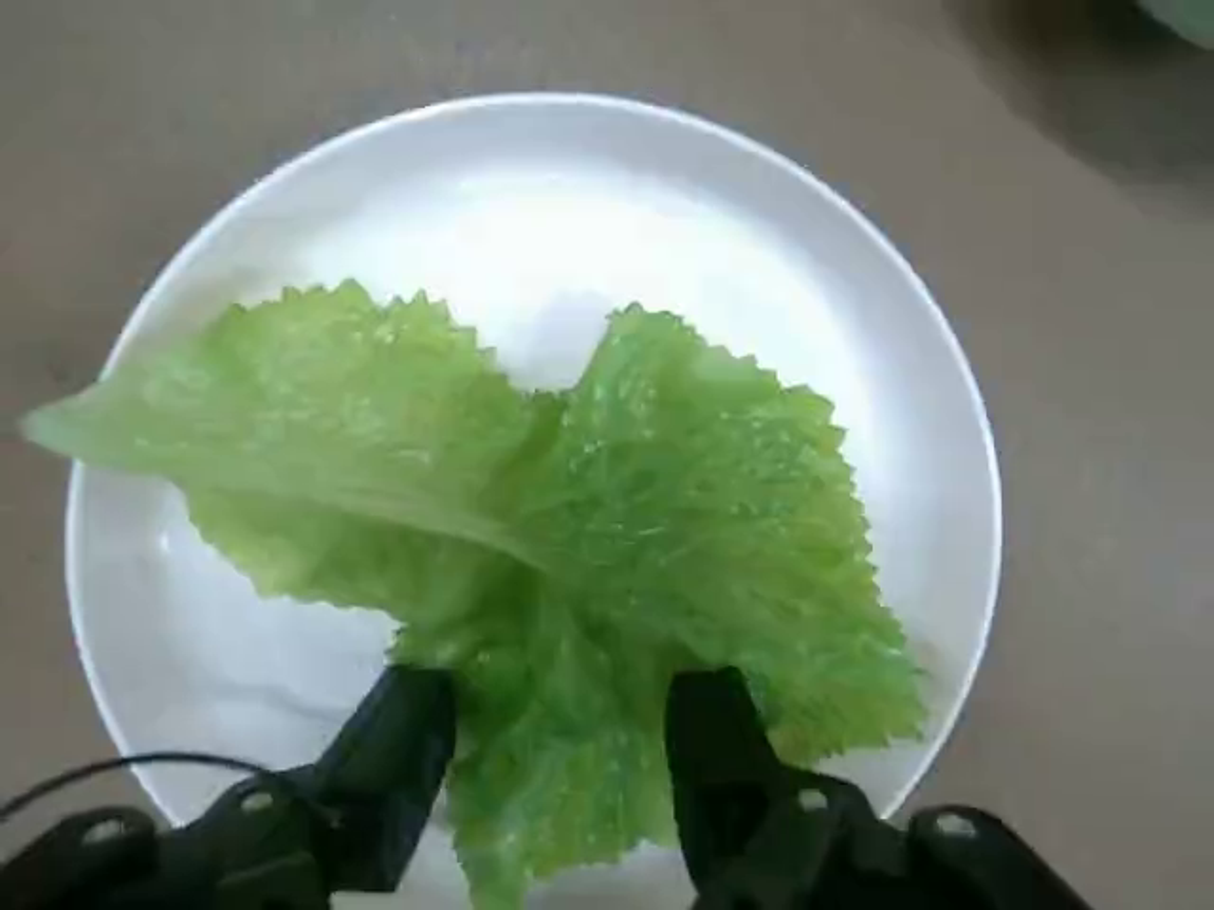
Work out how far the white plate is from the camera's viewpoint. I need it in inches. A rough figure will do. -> Roughly 6 inches.
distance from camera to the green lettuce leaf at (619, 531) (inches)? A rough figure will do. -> I'd estimate 6 inches.
